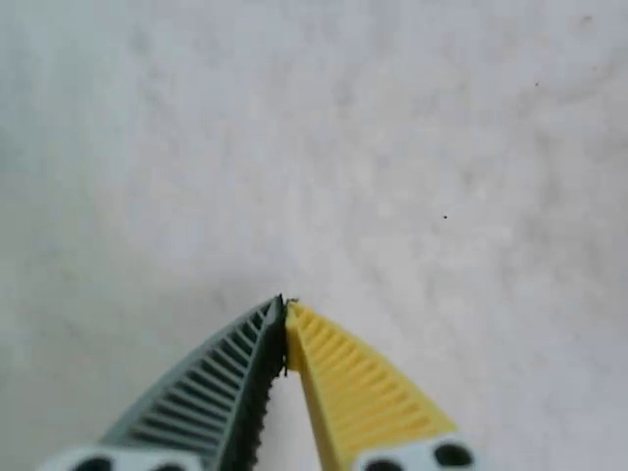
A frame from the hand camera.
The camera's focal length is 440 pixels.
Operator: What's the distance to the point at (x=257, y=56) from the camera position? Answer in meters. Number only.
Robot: 0.149
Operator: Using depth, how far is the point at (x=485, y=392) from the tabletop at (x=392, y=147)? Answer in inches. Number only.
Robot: 3.2
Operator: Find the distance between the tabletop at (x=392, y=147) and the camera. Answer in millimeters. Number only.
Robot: 144
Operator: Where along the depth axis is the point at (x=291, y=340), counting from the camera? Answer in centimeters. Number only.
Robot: 11.5
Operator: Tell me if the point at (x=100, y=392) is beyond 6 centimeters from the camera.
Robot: yes
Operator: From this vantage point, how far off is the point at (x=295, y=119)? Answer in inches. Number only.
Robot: 5.8
